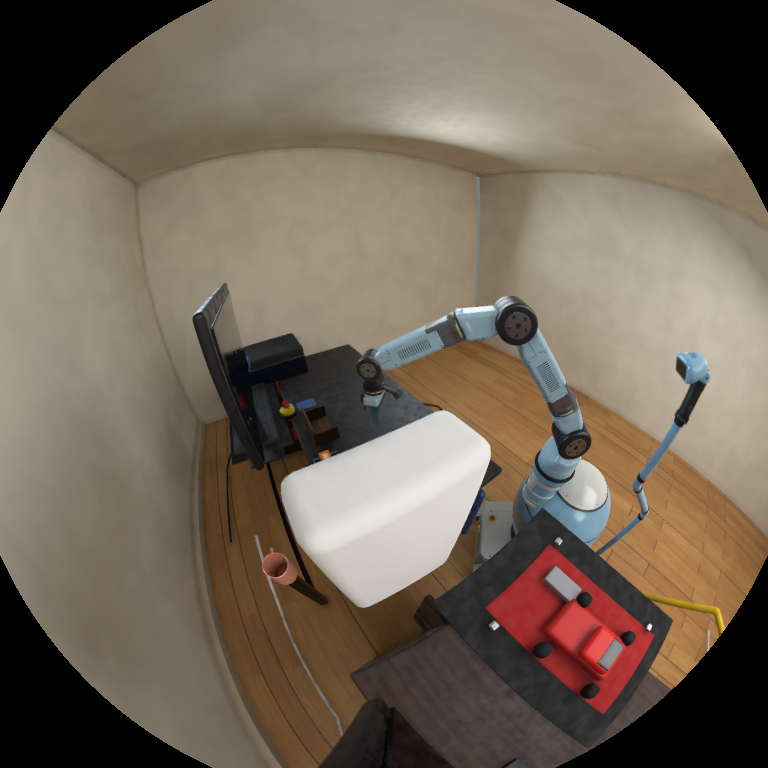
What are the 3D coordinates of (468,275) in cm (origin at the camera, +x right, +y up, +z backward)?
(126.1, 161.9, -340.3)

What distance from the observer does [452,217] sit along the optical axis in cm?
280.9

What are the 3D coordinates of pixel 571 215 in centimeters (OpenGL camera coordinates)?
(215.5, 193.6, -188.1)

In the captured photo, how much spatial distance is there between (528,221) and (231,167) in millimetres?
3398

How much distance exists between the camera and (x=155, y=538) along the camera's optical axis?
791mm

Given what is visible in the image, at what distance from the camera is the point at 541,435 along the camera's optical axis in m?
2.054

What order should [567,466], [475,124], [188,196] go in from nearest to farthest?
[567,466]
[475,124]
[188,196]

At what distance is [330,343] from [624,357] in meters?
3.437

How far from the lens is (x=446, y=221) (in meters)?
2.798

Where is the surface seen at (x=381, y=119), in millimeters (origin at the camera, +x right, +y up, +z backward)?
(-20, 2095, -1219)

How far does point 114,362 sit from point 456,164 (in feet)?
13.065

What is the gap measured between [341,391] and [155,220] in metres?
2.358

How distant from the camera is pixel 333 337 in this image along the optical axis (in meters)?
2.805

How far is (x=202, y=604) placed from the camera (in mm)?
809

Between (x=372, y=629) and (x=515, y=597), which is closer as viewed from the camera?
(x=515, y=597)

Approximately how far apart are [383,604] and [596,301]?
3402 millimetres

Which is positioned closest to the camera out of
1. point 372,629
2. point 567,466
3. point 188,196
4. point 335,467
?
point 335,467

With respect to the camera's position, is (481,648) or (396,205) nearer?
(481,648)

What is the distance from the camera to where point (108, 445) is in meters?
0.704

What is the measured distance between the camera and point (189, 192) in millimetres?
1314

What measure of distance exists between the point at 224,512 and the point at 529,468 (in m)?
2.443

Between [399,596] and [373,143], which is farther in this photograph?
[373,143]

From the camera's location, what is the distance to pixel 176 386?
1.950 meters
